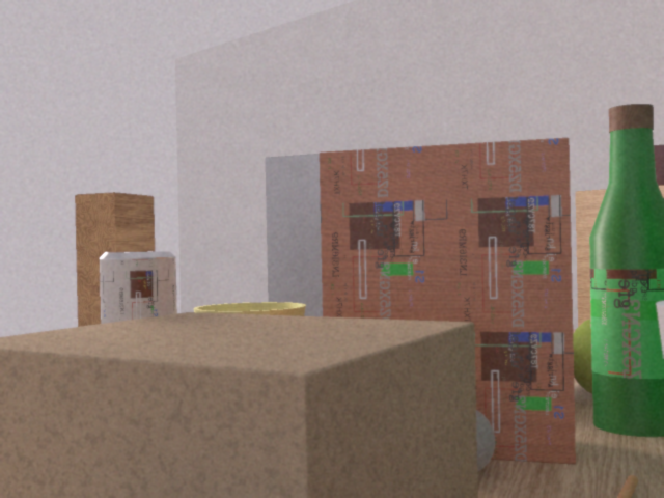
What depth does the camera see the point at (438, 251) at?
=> The scene depth at the point at (438, 251) is 46.1 centimetres.
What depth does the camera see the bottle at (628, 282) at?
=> The scene depth at the bottle at (628, 282) is 50.0 centimetres.
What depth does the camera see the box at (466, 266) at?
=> The scene depth at the box at (466, 266) is 45.6 centimetres.
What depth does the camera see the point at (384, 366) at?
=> The scene depth at the point at (384, 366) is 28.5 centimetres.
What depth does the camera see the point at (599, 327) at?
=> The scene depth at the point at (599, 327) is 51.9 centimetres.
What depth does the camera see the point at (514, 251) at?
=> The scene depth at the point at (514, 251) is 44.8 centimetres.
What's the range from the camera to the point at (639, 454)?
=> In this image, the depth of the point at (639, 454) is roughly 45.6 centimetres.
